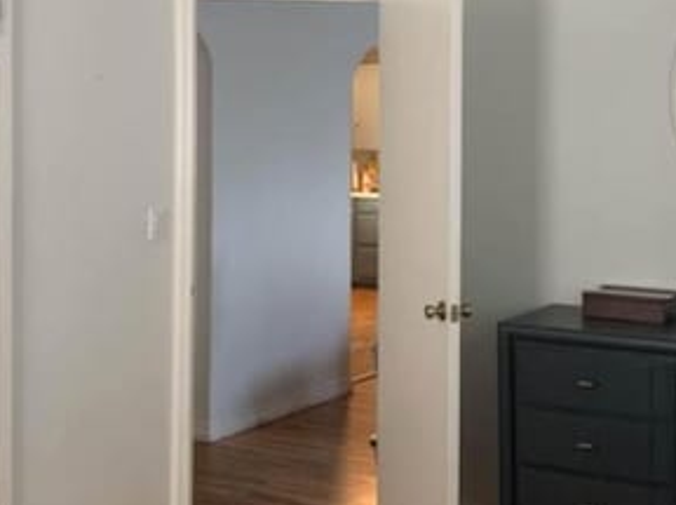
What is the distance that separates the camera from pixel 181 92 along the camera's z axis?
415cm

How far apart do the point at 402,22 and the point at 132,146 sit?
1047mm

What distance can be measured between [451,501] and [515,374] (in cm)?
45

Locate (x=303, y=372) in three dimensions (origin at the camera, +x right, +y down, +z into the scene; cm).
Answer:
(-18, 63, 621)

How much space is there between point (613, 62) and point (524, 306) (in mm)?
947

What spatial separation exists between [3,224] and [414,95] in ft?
4.63

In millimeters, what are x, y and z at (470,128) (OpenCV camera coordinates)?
(502, -470, 4290)

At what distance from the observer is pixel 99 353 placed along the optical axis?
13.0 ft

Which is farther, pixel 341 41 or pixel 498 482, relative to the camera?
pixel 341 41

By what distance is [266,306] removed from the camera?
593 centimetres

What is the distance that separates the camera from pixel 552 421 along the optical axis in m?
3.74

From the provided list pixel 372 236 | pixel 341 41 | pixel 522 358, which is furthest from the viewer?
pixel 372 236

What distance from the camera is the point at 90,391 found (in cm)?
395

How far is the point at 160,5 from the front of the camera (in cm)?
406

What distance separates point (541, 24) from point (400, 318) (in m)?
1.18

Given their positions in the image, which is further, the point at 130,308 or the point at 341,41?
the point at 341,41

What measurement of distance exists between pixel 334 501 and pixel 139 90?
1.82 meters

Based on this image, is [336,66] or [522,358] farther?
[336,66]

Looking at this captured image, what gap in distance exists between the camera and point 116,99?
3936mm

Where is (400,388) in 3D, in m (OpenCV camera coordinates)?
(0.22, 0.48, 4.12)

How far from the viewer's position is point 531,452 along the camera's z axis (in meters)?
3.79

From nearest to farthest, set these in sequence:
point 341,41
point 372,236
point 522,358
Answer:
point 522,358, point 341,41, point 372,236

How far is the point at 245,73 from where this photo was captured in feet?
18.7
